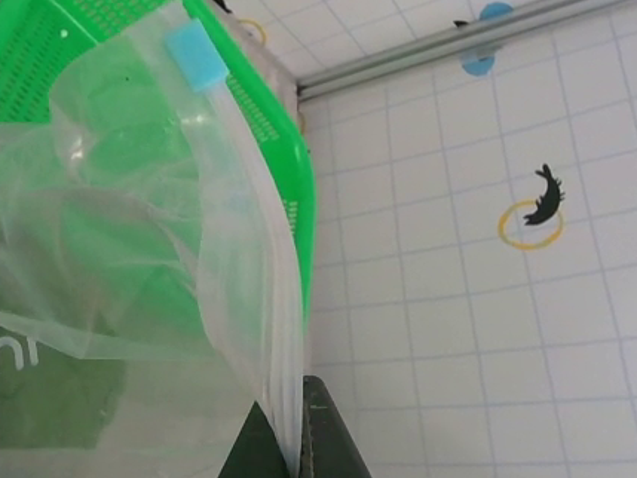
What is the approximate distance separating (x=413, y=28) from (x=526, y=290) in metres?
0.401

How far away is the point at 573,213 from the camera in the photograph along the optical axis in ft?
2.503

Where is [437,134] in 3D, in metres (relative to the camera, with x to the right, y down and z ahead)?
(0.174, -0.155, 0.864)

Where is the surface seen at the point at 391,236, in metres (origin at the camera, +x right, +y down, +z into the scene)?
(0.105, -0.004, 0.861)

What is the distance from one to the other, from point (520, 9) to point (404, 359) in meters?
0.515

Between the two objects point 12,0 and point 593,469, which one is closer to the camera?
point 12,0

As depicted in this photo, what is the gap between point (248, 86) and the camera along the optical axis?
1.837 ft

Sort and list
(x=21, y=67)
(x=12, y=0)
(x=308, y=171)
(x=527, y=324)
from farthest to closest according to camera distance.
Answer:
(x=527, y=324) → (x=308, y=171) → (x=21, y=67) → (x=12, y=0)

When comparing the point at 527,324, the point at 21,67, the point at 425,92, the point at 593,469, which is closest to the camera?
the point at 21,67

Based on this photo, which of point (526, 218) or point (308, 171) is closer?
point (308, 171)

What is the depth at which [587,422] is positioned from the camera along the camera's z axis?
27.94 inches

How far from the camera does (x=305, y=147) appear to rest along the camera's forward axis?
2.089 feet

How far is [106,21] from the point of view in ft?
1.580

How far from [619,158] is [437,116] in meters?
0.250

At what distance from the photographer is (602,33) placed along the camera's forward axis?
31.18 inches

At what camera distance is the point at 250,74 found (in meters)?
0.551

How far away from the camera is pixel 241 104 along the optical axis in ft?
1.895

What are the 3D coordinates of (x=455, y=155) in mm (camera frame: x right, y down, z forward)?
(196, -122, 846)

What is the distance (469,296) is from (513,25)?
1.259 ft

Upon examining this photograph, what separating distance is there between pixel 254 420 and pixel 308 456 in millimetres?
11

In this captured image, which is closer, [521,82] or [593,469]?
[593,469]

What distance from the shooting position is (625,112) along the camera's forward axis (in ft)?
2.496

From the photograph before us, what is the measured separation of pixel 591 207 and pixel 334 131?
39.4cm
